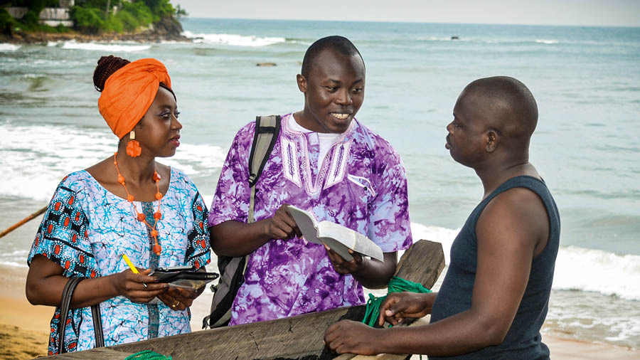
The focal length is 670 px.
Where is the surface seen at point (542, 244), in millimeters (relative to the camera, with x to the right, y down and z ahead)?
(567, 164, 1704)

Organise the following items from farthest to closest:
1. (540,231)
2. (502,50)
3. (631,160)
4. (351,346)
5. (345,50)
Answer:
(502,50), (631,160), (345,50), (351,346), (540,231)

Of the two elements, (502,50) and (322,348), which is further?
(502,50)

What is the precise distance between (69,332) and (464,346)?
131cm

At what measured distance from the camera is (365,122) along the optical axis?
14930 millimetres

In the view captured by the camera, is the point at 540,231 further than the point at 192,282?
No

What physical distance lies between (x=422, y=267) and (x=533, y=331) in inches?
33.7

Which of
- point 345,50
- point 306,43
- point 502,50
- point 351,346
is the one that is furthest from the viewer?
point 306,43

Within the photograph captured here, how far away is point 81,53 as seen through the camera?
103 feet

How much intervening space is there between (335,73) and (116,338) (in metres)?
1.18

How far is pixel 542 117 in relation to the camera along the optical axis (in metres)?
15.8

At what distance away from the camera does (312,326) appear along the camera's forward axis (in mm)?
2410

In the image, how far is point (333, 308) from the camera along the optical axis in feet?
8.18

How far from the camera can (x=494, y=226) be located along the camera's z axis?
167 centimetres

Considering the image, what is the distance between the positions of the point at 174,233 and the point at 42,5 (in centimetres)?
4159

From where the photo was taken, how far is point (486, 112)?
5.98ft

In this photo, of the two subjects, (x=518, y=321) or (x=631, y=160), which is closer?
(x=518, y=321)

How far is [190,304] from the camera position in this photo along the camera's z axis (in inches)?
93.5

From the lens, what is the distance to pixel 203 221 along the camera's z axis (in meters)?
2.48

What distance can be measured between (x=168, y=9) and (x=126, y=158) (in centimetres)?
5319

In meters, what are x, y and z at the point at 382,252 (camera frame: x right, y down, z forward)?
(0.22, 0.25, 2.35)

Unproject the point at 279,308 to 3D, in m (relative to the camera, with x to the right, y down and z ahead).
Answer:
(-0.15, 0.47, 2.46)

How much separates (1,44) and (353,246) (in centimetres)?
3618
